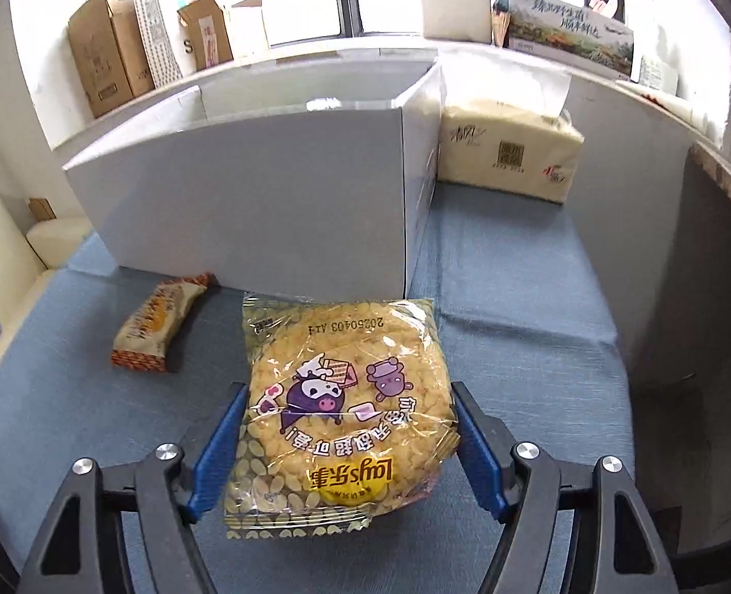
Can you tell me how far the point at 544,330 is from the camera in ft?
0.565

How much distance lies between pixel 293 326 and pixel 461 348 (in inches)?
3.76

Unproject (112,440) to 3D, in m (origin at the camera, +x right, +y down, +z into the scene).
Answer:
(-0.156, 0.089, 0.134)

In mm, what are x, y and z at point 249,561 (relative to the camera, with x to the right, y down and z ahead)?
(-50, 120, 98)

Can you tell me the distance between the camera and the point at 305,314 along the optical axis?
0.126 m

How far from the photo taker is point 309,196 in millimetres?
134

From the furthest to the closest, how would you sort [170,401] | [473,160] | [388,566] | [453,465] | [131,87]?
1. [131,87]
2. [473,160]
3. [170,401]
4. [453,465]
5. [388,566]

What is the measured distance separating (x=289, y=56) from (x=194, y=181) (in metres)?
0.316

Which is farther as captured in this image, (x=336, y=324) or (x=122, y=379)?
(x=122, y=379)

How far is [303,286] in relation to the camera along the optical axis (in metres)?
0.184

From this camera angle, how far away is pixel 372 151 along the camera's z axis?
0.110 meters

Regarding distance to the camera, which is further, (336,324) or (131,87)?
(131,87)

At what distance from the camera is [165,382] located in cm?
16.3

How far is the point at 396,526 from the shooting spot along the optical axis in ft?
0.364

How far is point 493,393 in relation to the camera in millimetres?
150

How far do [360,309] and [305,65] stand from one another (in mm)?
279

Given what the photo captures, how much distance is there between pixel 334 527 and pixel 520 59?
0.350 metres

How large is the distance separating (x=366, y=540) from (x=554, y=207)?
0.307 meters

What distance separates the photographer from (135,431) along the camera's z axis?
0.140 meters

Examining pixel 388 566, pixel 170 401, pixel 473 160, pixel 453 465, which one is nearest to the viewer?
pixel 388 566

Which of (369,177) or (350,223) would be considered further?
(350,223)

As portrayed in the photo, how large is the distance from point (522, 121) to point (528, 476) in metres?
0.272

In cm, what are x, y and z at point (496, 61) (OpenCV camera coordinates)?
(12.6, -21.9, 21.5)
